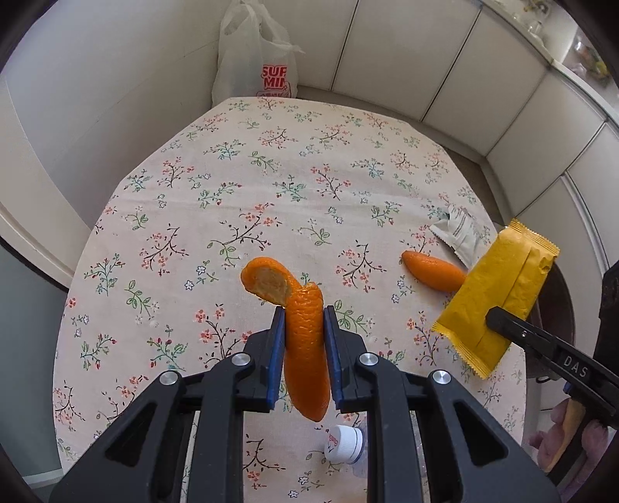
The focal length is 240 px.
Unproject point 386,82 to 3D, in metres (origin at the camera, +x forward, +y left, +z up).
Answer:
(0.692, -0.308, 0.658)

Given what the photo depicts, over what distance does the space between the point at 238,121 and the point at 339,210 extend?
0.716 feet

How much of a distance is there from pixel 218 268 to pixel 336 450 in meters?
0.183

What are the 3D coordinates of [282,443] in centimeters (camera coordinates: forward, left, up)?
(15.1, 1.8, -15.4)

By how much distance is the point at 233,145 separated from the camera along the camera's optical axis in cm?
29.0

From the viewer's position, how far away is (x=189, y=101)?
514mm

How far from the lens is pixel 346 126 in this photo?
0.358m

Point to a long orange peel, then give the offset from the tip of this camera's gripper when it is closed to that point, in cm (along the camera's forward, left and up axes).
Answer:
(302,341), offset (-2.5, 0.1, -0.4)

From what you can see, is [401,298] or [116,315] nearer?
[116,315]

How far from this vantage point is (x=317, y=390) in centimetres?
10.8

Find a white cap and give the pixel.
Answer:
[344,442]

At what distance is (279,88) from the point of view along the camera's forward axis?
619 mm

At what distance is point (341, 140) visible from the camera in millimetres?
334

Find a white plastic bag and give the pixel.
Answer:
(255, 65)

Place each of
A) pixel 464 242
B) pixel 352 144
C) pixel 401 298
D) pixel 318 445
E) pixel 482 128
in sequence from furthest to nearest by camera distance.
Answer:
pixel 482 128 → pixel 352 144 → pixel 464 242 → pixel 401 298 → pixel 318 445

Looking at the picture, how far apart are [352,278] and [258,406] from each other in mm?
181

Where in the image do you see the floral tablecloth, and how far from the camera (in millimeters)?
(270,174), 279 millimeters

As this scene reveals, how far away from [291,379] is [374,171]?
29.1cm

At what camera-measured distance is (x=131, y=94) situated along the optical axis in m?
0.289

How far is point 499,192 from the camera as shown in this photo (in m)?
0.785

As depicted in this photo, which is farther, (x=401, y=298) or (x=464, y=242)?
(x=464, y=242)
